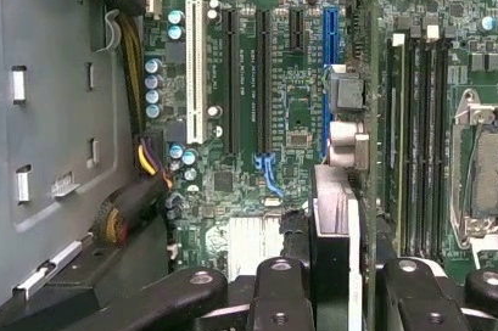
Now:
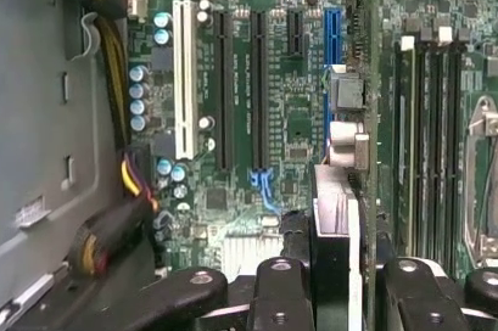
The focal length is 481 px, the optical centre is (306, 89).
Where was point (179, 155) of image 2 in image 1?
[190, 140]
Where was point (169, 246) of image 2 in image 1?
[180, 224]
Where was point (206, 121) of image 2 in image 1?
[214, 109]
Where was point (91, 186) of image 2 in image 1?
[112, 166]
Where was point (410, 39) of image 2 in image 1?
[401, 36]
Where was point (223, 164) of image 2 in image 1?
[230, 149]
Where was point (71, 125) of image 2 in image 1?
[95, 111]
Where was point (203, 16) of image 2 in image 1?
[213, 14]
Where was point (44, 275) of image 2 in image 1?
[73, 242]
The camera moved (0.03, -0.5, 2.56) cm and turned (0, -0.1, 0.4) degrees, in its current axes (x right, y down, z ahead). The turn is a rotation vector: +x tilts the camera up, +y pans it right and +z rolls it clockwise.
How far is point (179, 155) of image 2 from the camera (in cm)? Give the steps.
Match in image 1: (190, 140)
Lens distortion: small
With the camera's turn undone = (190, 140) rotated by (0, 0.1, -0.4) degrees = (191, 141)
Shift in y = 141 - 155 = -14 px
Pixels from centre = 141 - 89 = 52 px
Depth = (focal length * move down - pixels from centre * move ahead) / shift = (481 * (-0.5) - 52 * 2.56) / (-14) = (-240.5 - 133.12) / (-14) = -373.62 / (-14) = 26.7 cm
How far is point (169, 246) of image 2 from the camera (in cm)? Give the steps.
Match in image 1: (180, 224)
Lens distortion: small
With the camera's turn undone = (180, 224) rotated by (0, 0.1, -0.4) degrees = (182, 225)
Shift in y = 225 - 246 = -21 px
Pixels from centre = 225 - 89 = 136 px
Depth = (focal length * move down - pixels from centre * move ahead) / shift = (481 * (-0.5) - 136 * 2.56) / (-21) = (-240.5 - 348.16) / (-21) = -588.66 / (-21) = 28.0 cm
